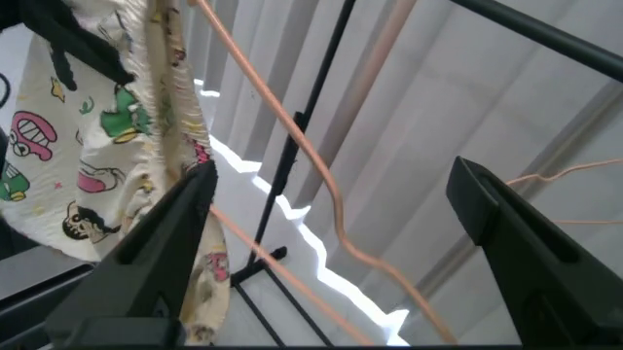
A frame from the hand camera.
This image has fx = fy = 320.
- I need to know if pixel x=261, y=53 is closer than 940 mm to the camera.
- No.
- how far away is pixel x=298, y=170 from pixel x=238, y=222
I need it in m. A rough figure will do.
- It's about 0.36 m.
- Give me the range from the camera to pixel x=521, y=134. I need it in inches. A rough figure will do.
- I'd estimate 32 in.
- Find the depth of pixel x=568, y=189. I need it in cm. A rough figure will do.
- About 76 cm.
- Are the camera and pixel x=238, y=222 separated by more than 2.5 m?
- No.
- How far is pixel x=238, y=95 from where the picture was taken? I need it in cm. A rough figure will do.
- Looks like 154 cm.
